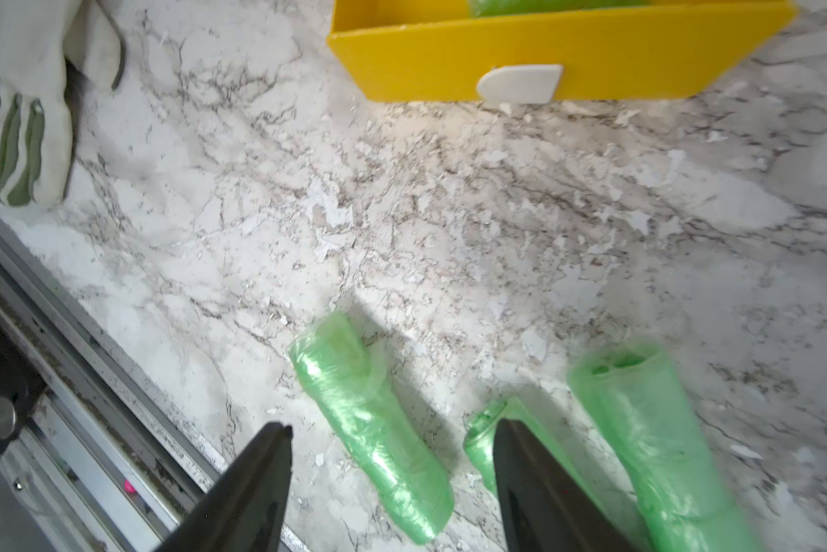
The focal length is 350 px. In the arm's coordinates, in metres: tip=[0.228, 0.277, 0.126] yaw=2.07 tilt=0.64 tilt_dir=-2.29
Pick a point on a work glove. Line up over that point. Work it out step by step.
Work glove: pixel (24, 120)
Where the gripper would land: (435, 362)
Error right in the image ≈ -0.355 m
Error up in the image ≈ 0.173 m
Image right, in the arm's axes = (cos(yaw), sin(yaw)) = (cos(2.07), sin(2.07)) = (-0.479, 0.878)
Image up, in the arm's axes = (-sin(yaw), cos(yaw)) = (-0.878, -0.479)
Move = error right · image right + error up · image up = -0.355 · (-0.479, 0.878) + 0.173 · (-0.878, -0.479) = (0.018, -0.395) m
Target = tip + move = (0.228, 0.277) + (0.018, -0.395) = (0.246, -0.118) m
Length of the move = √(0.018² + (-0.395)²) = 0.395 m
Lined up already (within 0.02 m)? 0.395 ≥ 0.02, so no
